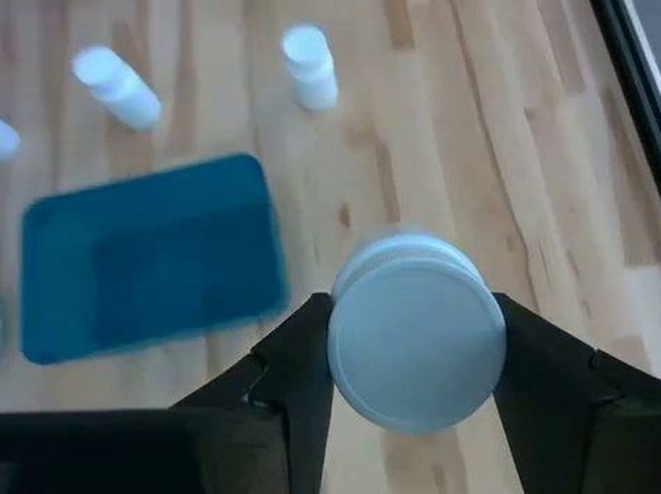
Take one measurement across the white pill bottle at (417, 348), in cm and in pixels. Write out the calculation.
True size ≈ 4.1 cm
Endpoints: (417, 233), (417, 433)
Apparent size = 433 − 233 = 200 px
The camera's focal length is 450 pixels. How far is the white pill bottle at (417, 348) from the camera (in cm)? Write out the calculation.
Depth = focal length × true size / apparent size = 450 × 4.1 / 200 = 9.2 cm
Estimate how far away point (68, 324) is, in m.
0.353
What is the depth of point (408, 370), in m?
0.086
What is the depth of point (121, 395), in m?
0.361
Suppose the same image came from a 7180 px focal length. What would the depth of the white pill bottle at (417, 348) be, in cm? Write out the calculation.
Depth = focal length × true size / apparent size = 7180 × 4.1 / 200 = 147.2 cm
